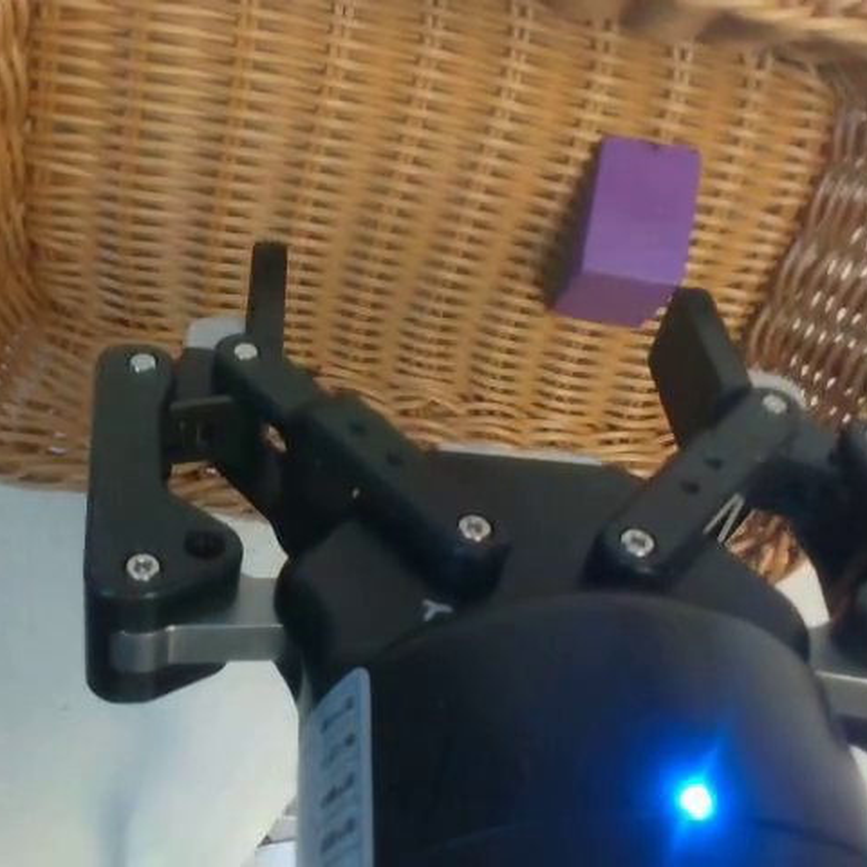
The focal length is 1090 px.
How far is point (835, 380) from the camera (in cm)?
33.8
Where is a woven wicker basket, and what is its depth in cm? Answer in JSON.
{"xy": [78, 163], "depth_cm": 33.5}
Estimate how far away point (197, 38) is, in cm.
31.5
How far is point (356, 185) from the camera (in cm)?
33.9
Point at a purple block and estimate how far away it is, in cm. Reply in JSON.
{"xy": [627, 270], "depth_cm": 32.7}
